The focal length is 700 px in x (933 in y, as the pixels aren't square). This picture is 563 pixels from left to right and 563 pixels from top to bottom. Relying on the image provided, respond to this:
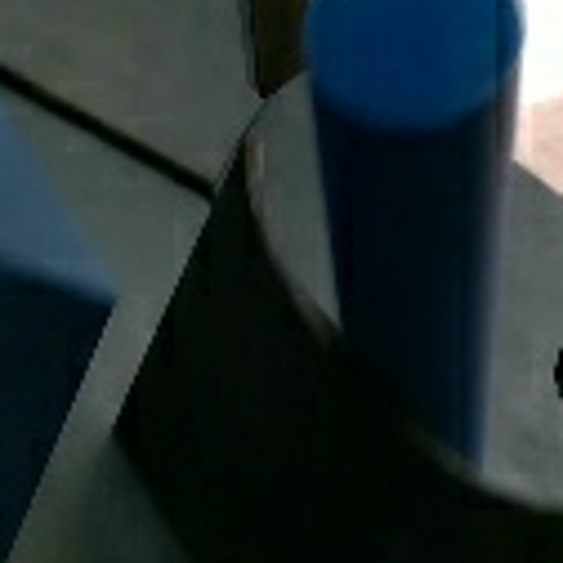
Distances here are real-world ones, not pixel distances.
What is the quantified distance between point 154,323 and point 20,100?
0.178 metres

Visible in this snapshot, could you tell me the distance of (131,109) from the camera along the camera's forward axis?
0.478m

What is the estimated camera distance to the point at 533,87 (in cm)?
61.7

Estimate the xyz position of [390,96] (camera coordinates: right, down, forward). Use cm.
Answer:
(1.8, -2.3, 11.7)

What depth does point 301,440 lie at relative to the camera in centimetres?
16.7

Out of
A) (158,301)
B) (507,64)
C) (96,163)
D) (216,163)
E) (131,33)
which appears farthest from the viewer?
(216,163)

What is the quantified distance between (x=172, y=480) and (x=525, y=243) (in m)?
0.347

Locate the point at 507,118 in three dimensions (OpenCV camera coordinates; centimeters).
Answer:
(4.0, -2.2, 12.1)

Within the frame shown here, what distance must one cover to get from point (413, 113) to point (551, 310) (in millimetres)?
355

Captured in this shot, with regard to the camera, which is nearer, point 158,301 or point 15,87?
point 158,301

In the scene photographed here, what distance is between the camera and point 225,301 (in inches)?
7.47

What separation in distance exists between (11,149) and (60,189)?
197 millimetres

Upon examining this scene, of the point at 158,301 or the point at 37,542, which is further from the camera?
the point at 158,301

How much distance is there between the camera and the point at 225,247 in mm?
193

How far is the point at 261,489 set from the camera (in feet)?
0.568

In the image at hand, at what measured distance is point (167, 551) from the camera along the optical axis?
180 millimetres

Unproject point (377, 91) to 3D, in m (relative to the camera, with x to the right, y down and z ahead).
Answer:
(0.016, -0.024, 0.118)

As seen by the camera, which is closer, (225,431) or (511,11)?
(511,11)

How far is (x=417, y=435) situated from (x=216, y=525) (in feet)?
0.194

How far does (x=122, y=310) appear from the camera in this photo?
279 millimetres

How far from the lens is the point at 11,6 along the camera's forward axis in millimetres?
419

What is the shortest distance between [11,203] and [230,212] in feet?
0.232

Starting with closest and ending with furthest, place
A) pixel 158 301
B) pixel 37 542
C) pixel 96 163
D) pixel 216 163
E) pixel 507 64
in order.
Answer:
pixel 507 64 → pixel 37 542 → pixel 158 301 → pixel 96 163 → pixel 216 163
